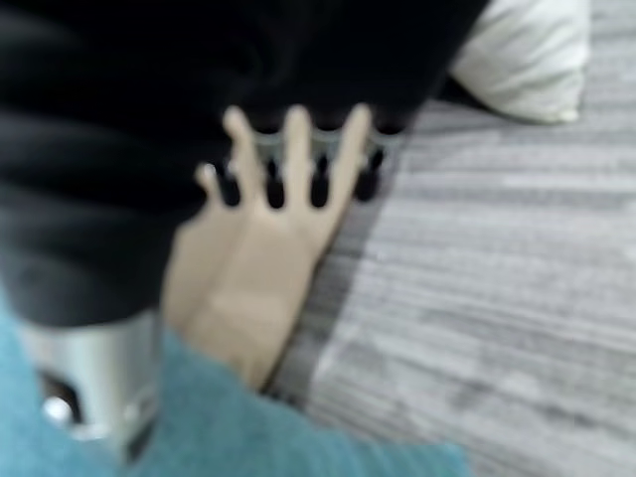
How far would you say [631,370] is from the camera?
0.278 meters

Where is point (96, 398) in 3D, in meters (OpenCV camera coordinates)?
(-0.055, 0.039, 0.084)

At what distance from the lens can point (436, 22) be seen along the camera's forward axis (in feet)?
0.211

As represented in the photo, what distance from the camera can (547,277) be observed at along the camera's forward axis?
1.157 ft

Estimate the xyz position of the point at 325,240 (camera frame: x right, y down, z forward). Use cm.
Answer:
(3.2, -1.8, 44.8)

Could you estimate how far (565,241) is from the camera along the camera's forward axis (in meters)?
0.365

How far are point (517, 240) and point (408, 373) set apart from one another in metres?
0.212

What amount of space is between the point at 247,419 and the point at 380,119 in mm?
159

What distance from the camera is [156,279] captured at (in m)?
0.072

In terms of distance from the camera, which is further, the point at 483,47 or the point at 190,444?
the point at 483,47

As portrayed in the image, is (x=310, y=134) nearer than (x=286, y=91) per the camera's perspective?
No

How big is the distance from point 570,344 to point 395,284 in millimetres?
188

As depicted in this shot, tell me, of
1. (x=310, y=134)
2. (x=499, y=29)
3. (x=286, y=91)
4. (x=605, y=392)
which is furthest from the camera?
(x=499, y=29)

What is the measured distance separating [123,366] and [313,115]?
88mm

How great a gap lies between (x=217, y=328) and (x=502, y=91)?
521mm

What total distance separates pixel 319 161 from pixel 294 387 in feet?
1.141

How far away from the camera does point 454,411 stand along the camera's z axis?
0.320 metres

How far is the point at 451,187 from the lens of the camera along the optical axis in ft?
1.561

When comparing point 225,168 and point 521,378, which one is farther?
point 521,378

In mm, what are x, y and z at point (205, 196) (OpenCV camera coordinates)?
(-21, -12, 66)

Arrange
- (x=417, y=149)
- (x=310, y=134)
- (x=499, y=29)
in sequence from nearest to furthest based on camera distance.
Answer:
(x=310, y=134) → (x=499, y=29) → (x=417, y=149)

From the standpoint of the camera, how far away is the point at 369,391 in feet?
1.203

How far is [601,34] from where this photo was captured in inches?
20.52
